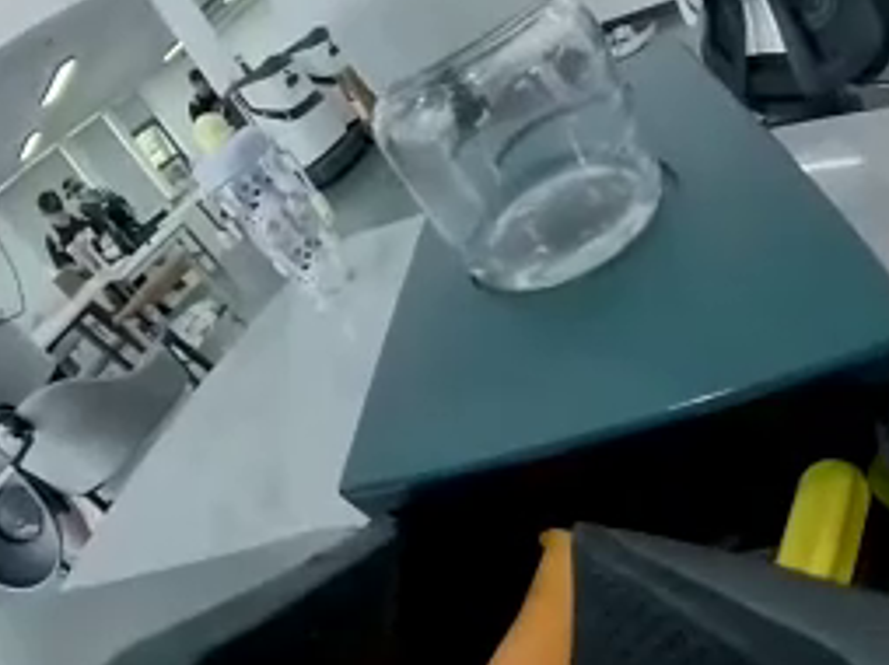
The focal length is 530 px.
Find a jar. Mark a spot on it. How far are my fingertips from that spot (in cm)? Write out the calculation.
Where the fingertips would meet: at (450, 522), depth ≈ 10.7 cm
Jar: at (509, 127), depth ≈ 13.7 cm
Forward = object depth − fingertip depth = 13.7 − 10.7 = 3.0 cm
Right of the fingertips ≈ 1.4 cm
Down from the fingertips ≈ -9.2 cm
Straight-line distance = √(forward² + right² + down²) = √(3.0² + 1.4² + (-9.2)²) = 9.8 cm
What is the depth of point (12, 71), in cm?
320.8
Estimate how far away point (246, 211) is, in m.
0.499
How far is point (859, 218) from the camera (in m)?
0.305
